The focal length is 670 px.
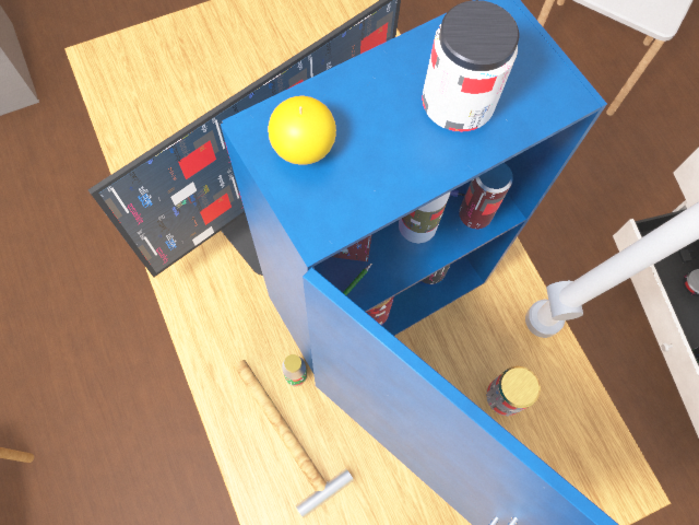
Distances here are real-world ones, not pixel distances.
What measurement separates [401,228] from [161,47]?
0.85m

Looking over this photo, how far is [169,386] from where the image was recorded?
2.16 meters

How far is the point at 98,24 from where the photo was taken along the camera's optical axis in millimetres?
2652

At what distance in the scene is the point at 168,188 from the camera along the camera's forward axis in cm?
100.8

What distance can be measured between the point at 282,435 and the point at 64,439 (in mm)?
1187

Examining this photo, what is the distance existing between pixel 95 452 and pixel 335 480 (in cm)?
119.1

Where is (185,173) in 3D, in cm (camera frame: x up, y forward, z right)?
(13.3, 100.6, -24.6)

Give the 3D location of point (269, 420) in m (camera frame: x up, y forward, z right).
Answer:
(-0.291, 1.240, -0.148)

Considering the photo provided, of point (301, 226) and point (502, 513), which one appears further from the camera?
point (502, 513)

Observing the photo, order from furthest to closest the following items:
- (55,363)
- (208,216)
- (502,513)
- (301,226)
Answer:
(55,363) > (208,216) > (502,513) > (301,226)

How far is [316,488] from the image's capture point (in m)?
1.20

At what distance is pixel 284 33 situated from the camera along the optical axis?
5.135 feet

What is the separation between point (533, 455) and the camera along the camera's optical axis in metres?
0.63

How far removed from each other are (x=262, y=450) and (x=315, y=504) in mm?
139

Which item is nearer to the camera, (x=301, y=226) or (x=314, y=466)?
(x=301, y=226)

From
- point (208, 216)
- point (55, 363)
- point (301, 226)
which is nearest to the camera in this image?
point (301, 226)

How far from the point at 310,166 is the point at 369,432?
25.81 inches

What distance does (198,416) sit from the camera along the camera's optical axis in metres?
2.13

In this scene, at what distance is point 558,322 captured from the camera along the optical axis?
1302mm

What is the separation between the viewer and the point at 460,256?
1.04m

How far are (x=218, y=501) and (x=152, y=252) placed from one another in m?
1.19

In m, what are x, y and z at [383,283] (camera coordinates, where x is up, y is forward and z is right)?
(-0.032, 1.017, 0.052)
